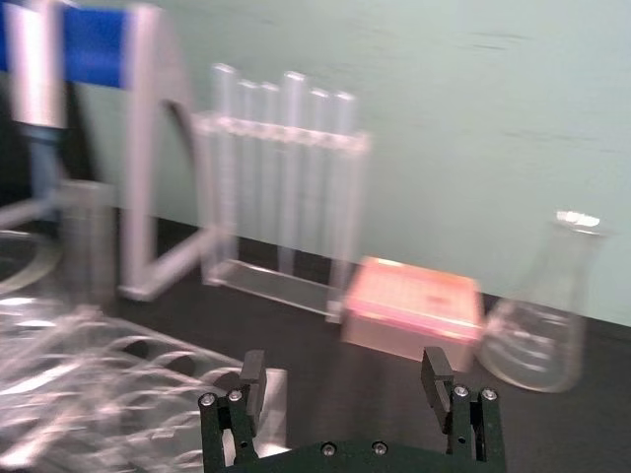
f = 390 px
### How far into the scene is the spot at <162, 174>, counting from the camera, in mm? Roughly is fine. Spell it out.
nine hundred forty-two millimetres

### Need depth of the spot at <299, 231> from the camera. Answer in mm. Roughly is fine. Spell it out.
eight hundred sixty-seven millimetres

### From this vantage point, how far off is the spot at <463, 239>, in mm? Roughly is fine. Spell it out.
seven hundred fifty-three millimetres

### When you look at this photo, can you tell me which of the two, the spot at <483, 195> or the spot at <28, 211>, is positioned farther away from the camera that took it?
the spot at <483, 195>

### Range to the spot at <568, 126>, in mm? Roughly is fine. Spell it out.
six hundred thirteen millimetres

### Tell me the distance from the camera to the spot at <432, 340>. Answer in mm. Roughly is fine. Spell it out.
three hundred forty-two millimetres

